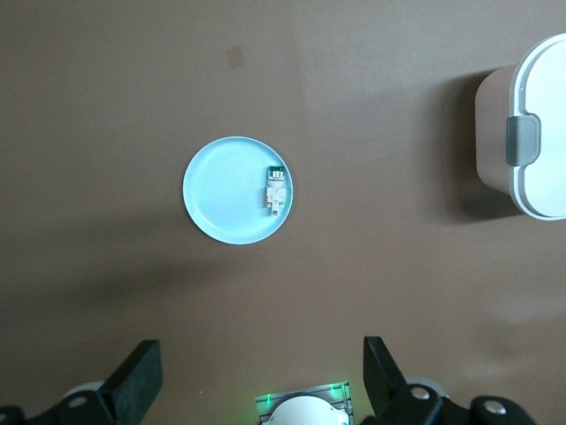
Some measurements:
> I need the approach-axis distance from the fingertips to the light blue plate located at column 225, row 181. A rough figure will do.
Something like 430 mm.
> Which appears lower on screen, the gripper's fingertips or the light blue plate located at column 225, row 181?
In the picture, the gripper's fingertips appear lower than the light blue plate located at column 225, row 181.
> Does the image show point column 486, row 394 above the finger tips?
No.
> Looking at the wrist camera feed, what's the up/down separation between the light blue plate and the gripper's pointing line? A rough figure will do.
Approximately 83 mm up.
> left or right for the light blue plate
Hmm, left.
